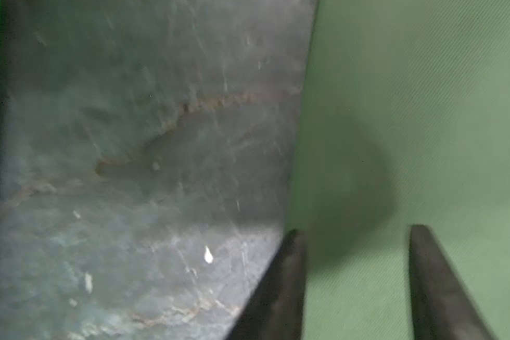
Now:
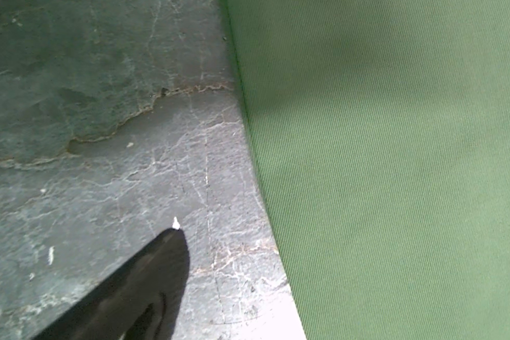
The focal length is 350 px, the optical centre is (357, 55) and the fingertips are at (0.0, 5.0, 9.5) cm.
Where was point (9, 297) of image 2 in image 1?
[55, 323]
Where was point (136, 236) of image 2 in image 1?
[169, 266]
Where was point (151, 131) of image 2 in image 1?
[176, 152]
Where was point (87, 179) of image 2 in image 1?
[118, 204]
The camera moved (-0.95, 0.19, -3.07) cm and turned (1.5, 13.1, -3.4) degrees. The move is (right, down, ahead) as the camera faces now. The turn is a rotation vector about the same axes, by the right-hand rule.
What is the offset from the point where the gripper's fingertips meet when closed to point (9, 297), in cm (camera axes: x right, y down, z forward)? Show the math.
Match in image 1: (55, 323)
Lens distortion: small
Corrected for the turn = (55, 323) rotated by (-1.5, -13.1, 3.4) degrees = (-158, 394)
Disparity in x = -158 − 9 = -167 px
Pixels from centre = -158 − 357 = -515 px
Depth = (focal length × move right − pixels from centre × move ahead) / disparity = (350 × (-0.95) − (-515) × (-3.07)) / (-167) = (-332.5 − 1581.05) / (-167) = -1913.55 / (-167) = 11.5 cm
Right of the camera ≈ -11.5 cm
Down from the camera ≈ 7.5 cm
From the fingertips = (right, down, depth) − fingertips = (-11.5, 7.5, 11.5) − (0.0, 5.0, 9.5) = (-11.5, 2.5, 2.0) cm
Between the fingers? no
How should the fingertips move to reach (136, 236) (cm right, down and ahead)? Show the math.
Match in image 1: (169, 266)
Lens distortion: small
Corrected for the turn = (169, 266) rotated by (-1.5, -13.1, 3.4) degrees = (28, 302)
Disparity in x = 28 − 136 = -108 px
Pixels from centre = 28 − 357 = -329 px
Depth = (focal length × move right − pixels from centre × move ahead) / disparity = (350 × (-0.95) − (-329) × (-3.07)) / (-108) = (-332.5 − 1010.03) / (-108) = -1342.53 / (-108) = 12.4 cm
Right of the camera ≈ -7.8 cm
Down from the camera ≈ 6.0 cm
From the fingertips = (right, down, depth) − fingertips = (-7.8, 6.0, 12.4) − (0.0, 5.0, 9.5) = (-7.8, 1.0, 2.9) cm
Between the fingers? no
